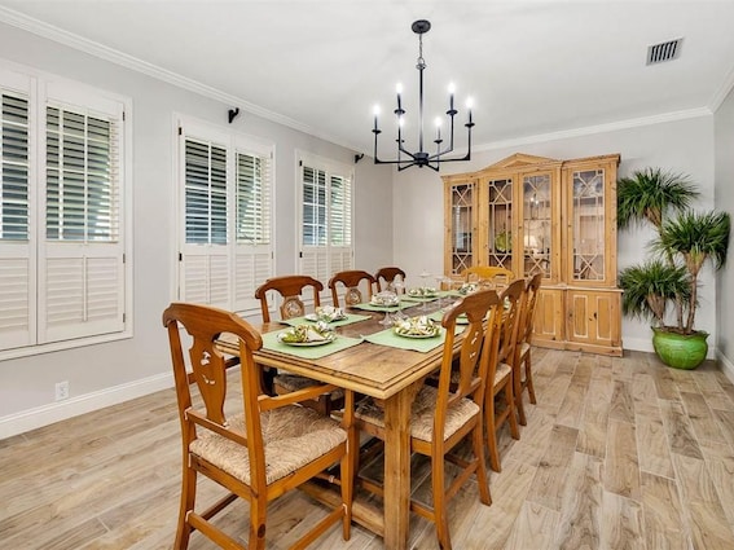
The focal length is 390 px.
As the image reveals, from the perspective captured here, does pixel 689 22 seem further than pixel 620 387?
No

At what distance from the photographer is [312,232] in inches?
187

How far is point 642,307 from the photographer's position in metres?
4.30

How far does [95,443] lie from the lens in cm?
243

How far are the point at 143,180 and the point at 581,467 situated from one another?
144 inches

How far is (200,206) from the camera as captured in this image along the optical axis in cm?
355

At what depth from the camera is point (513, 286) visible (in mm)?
2049

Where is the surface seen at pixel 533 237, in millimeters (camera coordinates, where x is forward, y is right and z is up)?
(4644, 2017, 454)

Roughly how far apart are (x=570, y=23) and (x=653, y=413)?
276cm

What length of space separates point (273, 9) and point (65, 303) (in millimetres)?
2444

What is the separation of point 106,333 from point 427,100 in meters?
3.46

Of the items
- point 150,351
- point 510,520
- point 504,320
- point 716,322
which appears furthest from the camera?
point 716,322

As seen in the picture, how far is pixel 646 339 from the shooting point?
4403mm

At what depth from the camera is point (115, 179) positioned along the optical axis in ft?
9.82

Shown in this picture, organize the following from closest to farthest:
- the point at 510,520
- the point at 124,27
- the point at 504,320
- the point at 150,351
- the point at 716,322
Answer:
the point at 510,520 < the point at 504,320 < the point at 124,27 < the point at 150,351 < the point at 716,322

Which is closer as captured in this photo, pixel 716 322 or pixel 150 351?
pixel 150 351

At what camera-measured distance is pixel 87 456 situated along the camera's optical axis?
2.28 meters

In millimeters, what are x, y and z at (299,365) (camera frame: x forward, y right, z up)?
(1543, -267, -360)

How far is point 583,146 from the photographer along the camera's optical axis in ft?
15.5

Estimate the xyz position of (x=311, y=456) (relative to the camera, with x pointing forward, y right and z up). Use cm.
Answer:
(140, -20, -65)

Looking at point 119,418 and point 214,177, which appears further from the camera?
point 214,177

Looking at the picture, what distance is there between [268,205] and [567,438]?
3413 millimetres

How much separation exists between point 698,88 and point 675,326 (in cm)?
236
